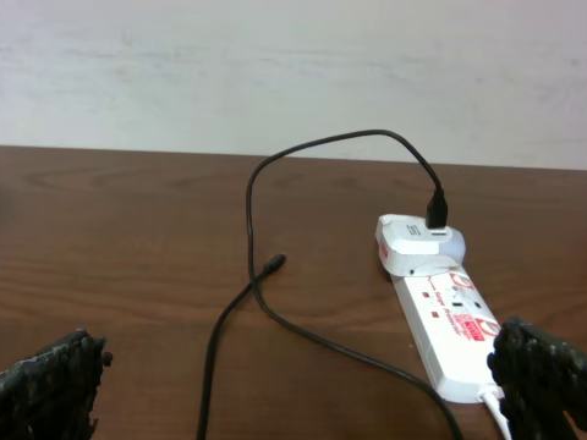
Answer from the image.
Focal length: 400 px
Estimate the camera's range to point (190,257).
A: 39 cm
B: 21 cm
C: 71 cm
A: 39 cm

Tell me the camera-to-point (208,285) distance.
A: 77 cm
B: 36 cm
B: 36 cm

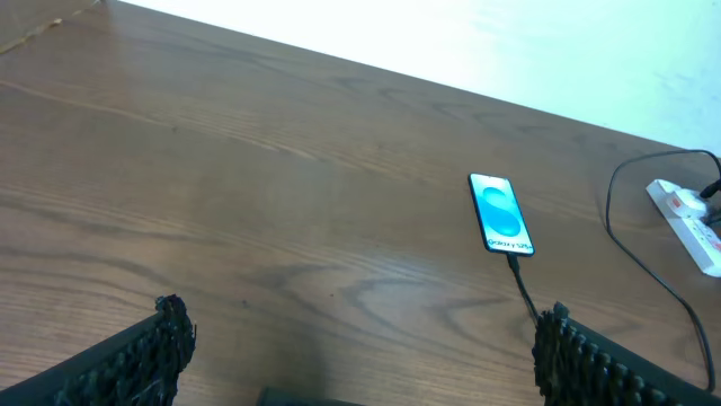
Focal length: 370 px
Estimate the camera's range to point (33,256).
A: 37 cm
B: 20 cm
A: 37 cm

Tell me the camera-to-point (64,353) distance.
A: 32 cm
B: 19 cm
A: 32 cm

